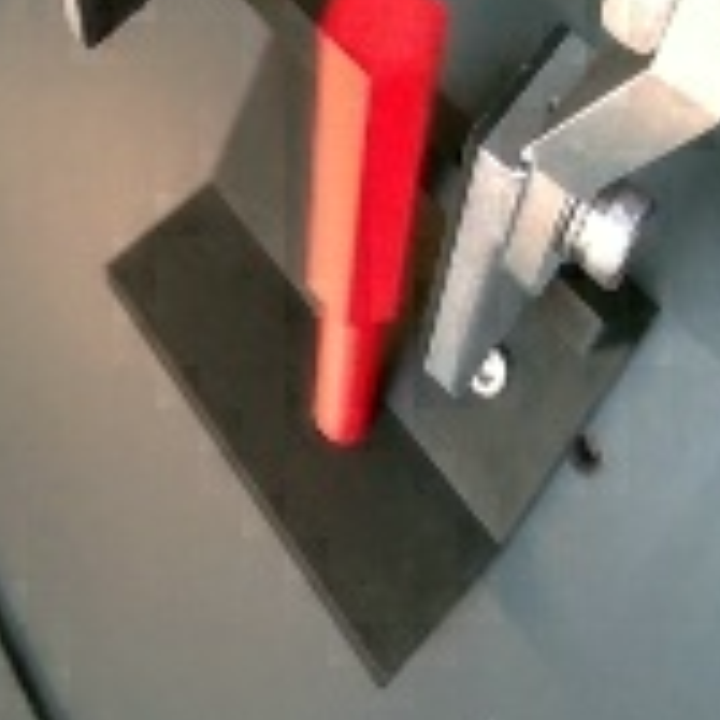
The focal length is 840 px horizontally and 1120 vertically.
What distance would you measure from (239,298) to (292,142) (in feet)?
0.123

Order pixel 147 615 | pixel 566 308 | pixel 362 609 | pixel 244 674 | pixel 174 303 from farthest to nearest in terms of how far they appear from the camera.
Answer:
pixel 147 615 > pixel 244 674 > pixel 174 303 > pixel 362 609 > pixel 566 308

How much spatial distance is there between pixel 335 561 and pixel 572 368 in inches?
2.63

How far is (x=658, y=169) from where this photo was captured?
0.203 m

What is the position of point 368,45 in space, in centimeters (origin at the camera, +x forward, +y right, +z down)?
(14.4, 0.1, -4.0)

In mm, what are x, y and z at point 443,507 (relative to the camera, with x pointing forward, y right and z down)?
(223, 21, 28)

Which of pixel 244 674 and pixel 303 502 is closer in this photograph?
pixel 303 502

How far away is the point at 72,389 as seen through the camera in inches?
12.13

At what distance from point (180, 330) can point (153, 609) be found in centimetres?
9.6

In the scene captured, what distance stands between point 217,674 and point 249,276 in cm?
10.4

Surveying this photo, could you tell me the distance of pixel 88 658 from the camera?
31.2 centimetres

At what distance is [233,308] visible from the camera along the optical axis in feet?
0.791

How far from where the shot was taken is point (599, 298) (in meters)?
0.174

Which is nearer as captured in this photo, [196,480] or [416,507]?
[416,507]

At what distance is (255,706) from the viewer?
272 mm

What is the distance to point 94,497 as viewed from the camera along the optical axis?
30.6 cm

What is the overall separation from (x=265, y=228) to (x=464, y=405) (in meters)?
0.072

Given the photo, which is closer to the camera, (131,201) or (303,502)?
(303,502)

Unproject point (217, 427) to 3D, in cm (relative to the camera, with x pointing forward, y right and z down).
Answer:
(22.4, -3.9, 1.4)

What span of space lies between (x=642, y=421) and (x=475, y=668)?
6.7cm

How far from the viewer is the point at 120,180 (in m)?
0.289

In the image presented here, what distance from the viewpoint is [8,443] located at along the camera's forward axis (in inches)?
13.01

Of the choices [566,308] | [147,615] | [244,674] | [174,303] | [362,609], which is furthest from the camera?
[147,615]
